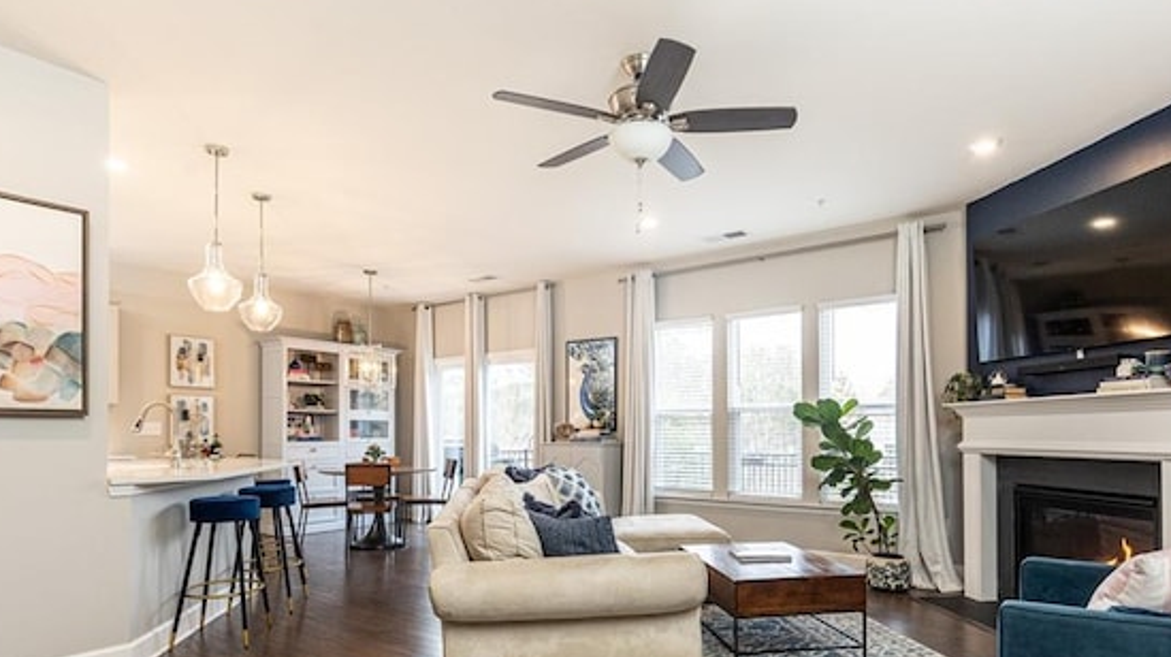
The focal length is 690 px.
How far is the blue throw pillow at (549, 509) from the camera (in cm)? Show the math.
Edge pixels: (523, 502), (584, 512)
Physical size: about 28.7 cm
Size in the image = sqrt((584 - 523)^2 + (512 - 502)^2) = 62 px
Depth = focal length * physical size / size in the image = 690 * 28.7 / 62 = 319.4 cm
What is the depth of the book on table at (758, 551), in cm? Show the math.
Edge pixels: (729, 552), (796, 552)
Physical size: about 37.2 cm
Size in the image = 796 - 729 = 67 px
Depth = focal length * physical size / size in the image = 690 * 37.2 / 67 = 383.1 cm
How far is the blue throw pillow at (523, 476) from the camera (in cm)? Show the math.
Edge pixels: (503, 470), (546, 471)
Physical size: about 25.6 cm
Size in the image = sqrt((546 - 503)^2 + (471 - 470)^2) = 43 px
Depth = focal length * physical size / size in the image = 690 * 25.6 / 43 = 410.8 cm
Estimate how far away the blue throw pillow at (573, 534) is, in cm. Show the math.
Edge pixels: (536, 532), (614, 532)
Physical size: about 33.4 cm
Size in the image = 614 - 536 = 78 px
Depth = focal length * physical size / size in the image = 690 * 33.4 / 78 = 295.5 cm
